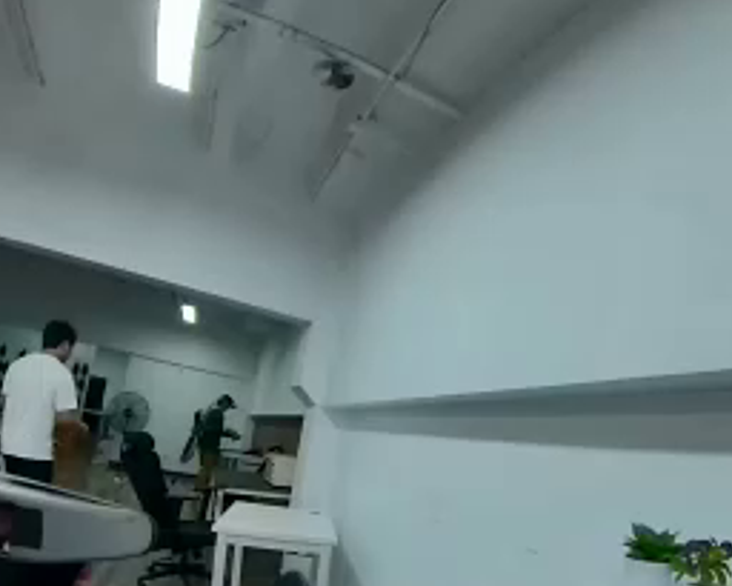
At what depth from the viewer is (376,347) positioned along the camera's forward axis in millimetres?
2503

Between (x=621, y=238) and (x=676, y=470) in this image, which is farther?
(x=621, y=238)

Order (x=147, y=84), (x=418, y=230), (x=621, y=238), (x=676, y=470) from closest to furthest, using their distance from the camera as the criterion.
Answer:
(x=676, y=470) → (x=621, y=238) → (x=418, y=230) → (x=147, y=84)

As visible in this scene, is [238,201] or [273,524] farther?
[238,201]

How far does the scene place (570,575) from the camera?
0.948 m

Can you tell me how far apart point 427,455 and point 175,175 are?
2.856 m

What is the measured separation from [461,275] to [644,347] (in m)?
0.995

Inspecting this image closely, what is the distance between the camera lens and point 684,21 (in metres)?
1.027

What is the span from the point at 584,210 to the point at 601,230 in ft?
0.387

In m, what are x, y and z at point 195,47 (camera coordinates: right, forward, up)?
(-0.850, 2.079, 1.178)

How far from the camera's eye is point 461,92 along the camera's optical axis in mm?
2261

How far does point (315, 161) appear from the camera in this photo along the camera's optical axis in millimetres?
3511

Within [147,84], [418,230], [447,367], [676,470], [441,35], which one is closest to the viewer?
[676,470]

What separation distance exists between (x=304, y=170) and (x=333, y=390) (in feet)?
5.835

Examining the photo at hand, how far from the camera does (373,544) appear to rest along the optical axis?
2166 mm

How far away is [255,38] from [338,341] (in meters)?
2.023

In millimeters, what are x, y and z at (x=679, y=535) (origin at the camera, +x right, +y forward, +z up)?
(697, 705, -545)

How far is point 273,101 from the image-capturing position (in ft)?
9.554

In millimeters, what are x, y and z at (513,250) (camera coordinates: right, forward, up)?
(506, 1483, 164)

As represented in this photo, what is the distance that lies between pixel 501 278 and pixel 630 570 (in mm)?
1059

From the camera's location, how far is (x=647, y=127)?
3.445 ft

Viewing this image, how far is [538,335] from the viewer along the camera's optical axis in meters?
1.202
